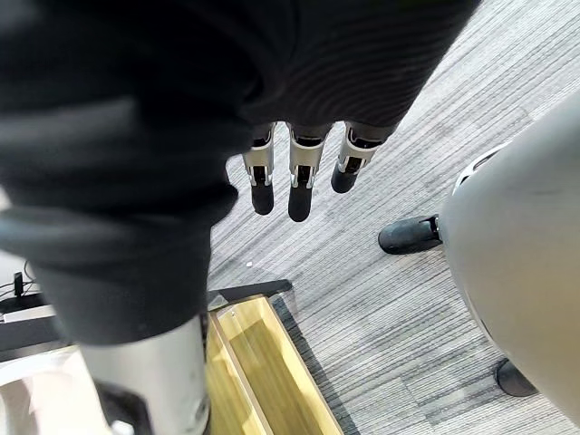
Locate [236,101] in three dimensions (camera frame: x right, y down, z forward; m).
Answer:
(-0.009, -0.025, 0.054)

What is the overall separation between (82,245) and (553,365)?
0.199 m

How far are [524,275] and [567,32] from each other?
654mm

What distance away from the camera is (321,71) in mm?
65

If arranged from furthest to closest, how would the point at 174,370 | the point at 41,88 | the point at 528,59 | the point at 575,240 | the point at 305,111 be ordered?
the point at 528,59, the point at 575,240, the point at 305,111, the point at 174,370, the point at 41,88

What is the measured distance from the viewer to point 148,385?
0.187 feet

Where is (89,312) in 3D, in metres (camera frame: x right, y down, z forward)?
(-0.035, 0.015, 0.049)

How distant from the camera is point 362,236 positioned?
58.8 centimetres

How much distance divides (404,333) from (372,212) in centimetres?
25.3

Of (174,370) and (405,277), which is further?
(405,277)

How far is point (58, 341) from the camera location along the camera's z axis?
0.226m

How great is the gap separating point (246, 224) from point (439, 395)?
55.1 cm

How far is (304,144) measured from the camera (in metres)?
0.143

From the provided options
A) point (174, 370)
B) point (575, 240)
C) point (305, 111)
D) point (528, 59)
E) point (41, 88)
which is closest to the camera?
point (41, 88)

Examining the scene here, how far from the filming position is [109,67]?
0.122 feet

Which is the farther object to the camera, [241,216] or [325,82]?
[241,216]

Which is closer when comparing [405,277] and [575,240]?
[575,240]

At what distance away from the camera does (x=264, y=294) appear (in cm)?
56.5

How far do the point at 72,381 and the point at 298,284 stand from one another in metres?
0.472

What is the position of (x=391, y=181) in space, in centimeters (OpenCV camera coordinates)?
(22.9, -9.8, 57.4)

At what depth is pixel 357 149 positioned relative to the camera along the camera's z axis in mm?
134

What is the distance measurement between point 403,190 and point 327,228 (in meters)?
0.177

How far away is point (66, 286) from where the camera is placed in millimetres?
47
